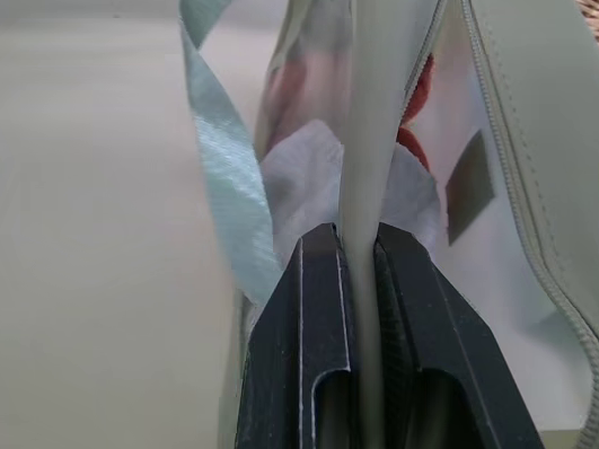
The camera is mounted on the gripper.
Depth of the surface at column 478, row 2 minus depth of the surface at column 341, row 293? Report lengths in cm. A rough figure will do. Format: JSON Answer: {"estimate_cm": 3}
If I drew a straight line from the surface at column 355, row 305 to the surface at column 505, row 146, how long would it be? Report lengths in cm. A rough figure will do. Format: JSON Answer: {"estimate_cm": 5}
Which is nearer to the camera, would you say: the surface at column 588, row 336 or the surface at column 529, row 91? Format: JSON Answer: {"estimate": "surface at column 588, row 336"}
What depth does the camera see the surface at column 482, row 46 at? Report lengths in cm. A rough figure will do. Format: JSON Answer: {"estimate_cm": 10}
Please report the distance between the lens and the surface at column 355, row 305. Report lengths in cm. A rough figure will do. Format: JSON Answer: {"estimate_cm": 7}
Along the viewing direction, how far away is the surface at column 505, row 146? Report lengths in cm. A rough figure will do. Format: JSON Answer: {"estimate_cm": 9}
